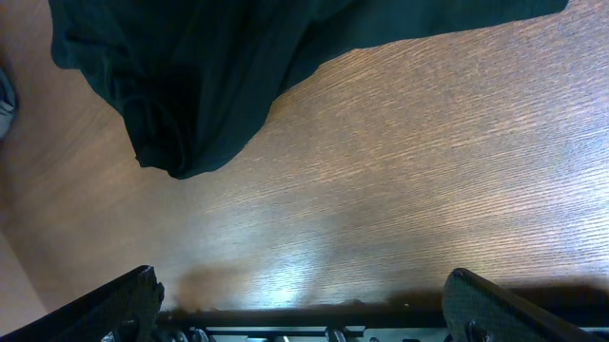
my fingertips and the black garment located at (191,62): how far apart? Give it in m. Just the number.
0.284

